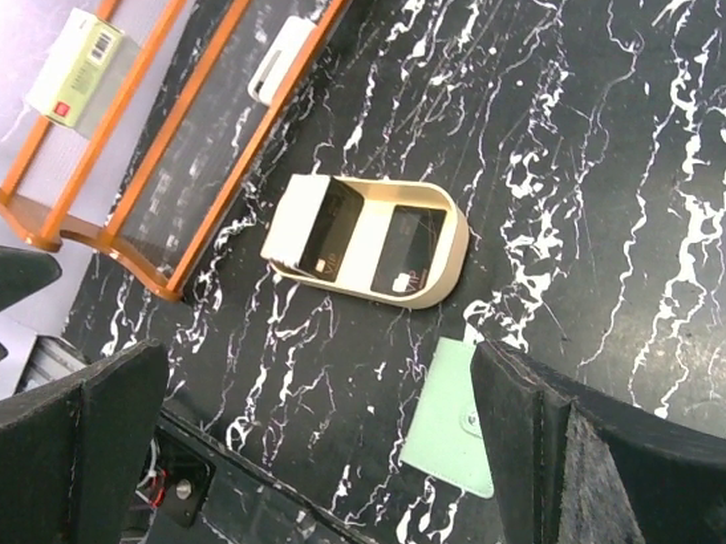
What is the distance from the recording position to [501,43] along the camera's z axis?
49.1 centimetres

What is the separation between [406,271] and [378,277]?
2.8cm

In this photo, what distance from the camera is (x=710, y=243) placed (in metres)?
0.360

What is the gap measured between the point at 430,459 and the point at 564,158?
10.30 inches

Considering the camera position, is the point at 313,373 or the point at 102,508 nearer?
the point at 102,508

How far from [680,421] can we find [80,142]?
0.634 meters

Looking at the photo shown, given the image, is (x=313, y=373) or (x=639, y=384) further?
(x=313, y=373)

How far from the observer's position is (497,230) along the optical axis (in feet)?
1.445

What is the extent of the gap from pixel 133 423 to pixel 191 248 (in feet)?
1.637

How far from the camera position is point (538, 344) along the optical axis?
1.303ft

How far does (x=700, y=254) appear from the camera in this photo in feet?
1.185

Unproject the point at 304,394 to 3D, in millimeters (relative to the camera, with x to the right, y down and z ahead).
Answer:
(-55, 116, 489)

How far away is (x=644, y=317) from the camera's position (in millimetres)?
367

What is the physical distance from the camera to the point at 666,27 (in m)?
0.418

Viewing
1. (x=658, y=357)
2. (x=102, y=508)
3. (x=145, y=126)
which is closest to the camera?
(x=102, y=508)

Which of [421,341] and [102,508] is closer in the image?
[102,508]

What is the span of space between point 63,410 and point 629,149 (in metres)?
0.423

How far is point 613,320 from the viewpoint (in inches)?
14.81

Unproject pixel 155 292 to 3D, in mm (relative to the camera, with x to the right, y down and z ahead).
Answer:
(-240, 24, 596)

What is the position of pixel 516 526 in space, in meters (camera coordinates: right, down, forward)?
(0.034, 0.056, 0.113)

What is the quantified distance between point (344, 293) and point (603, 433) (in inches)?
16.62

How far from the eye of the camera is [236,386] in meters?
0.533

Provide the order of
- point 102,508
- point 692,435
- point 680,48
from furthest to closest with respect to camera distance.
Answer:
1. point 680,48
2. point 102,508
3. point 692,435
